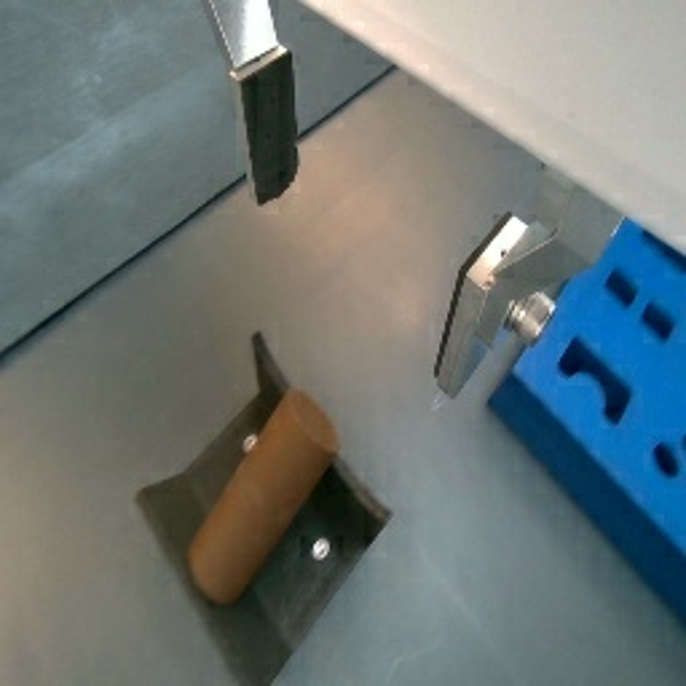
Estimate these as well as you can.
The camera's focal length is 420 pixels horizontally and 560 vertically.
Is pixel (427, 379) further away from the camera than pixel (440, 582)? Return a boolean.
True
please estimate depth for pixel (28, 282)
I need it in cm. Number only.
32.5
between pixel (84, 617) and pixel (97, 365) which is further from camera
pixel (97, 365)
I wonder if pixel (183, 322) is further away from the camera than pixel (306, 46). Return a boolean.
False
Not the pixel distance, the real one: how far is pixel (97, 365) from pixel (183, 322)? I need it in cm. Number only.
7.0
